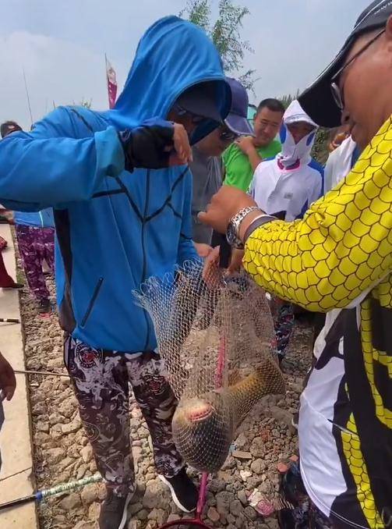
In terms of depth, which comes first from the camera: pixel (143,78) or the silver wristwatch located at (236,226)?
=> The silver wristwatch located at (236,226).
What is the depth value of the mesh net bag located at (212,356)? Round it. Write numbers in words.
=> One hundred thirty-eight centimetres.
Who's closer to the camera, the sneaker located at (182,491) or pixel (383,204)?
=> Pixel (383,204).
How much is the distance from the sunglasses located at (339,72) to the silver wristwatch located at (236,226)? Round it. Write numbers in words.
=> Thirty-three centimetres.
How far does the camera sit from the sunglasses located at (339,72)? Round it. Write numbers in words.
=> Ninety-three centimetres.
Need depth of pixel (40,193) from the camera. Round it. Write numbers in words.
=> One hundred eight centimetres.
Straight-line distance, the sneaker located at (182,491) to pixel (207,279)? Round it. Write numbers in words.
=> Eighty-two centimetres.
